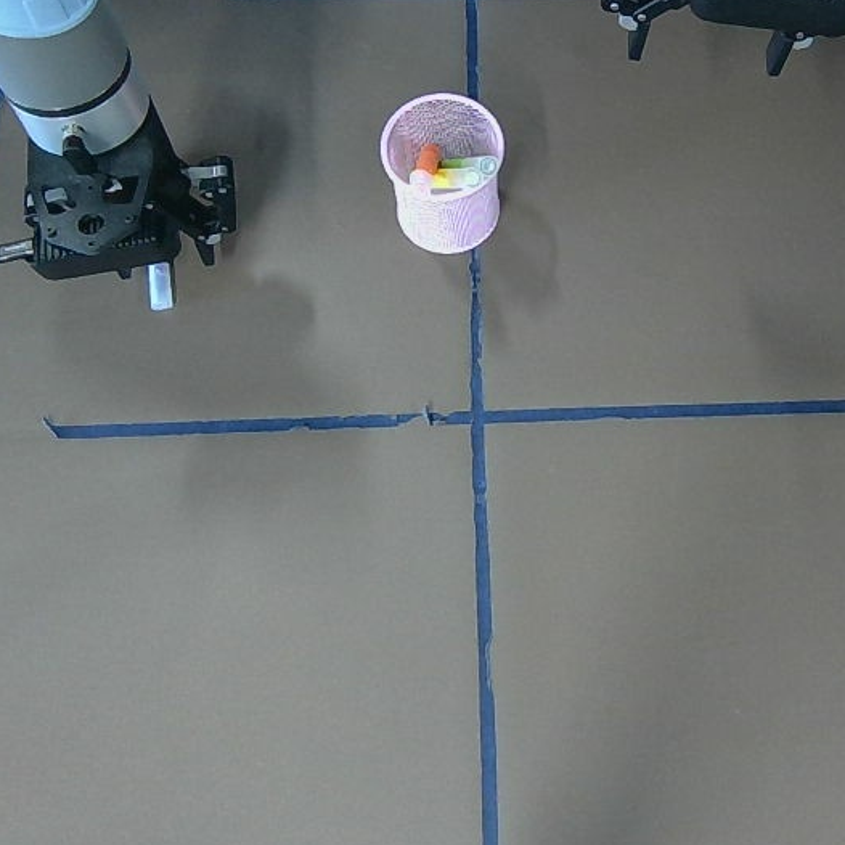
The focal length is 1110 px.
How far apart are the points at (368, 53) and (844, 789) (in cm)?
68.4
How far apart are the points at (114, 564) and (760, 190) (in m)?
0.57
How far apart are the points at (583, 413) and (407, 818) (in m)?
0.30
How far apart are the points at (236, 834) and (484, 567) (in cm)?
23.0
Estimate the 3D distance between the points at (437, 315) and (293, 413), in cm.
13.2
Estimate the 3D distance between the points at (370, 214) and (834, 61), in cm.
42.8
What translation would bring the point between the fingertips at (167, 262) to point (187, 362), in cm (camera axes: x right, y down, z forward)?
1.7, 7.6, -0.7
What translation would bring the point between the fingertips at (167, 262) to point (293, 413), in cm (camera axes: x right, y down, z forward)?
10.0, 11.4, -1.8
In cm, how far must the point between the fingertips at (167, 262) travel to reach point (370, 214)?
16.1
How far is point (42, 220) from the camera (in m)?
0.75
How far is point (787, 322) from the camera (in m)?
0.88
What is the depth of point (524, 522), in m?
0.80
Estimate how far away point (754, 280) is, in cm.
89.1
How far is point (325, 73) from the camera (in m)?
0.96
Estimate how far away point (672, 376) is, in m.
0.85
